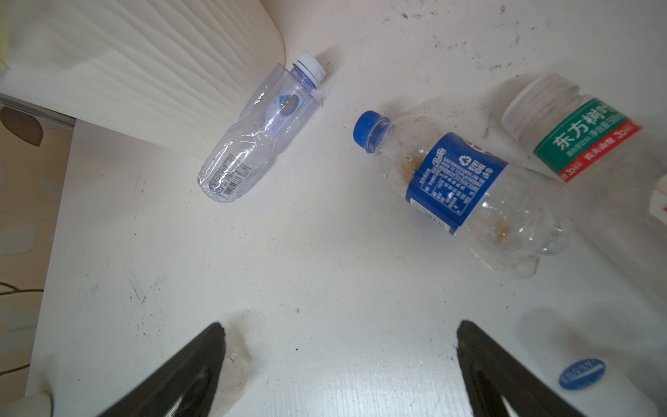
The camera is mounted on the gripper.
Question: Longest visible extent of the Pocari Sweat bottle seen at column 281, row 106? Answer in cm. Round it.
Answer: 18

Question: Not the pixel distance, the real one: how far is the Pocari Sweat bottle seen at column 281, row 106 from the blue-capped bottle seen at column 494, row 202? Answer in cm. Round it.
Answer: 21

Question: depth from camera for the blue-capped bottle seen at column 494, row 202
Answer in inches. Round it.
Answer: 5

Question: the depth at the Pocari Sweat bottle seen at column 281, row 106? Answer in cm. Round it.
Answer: 24

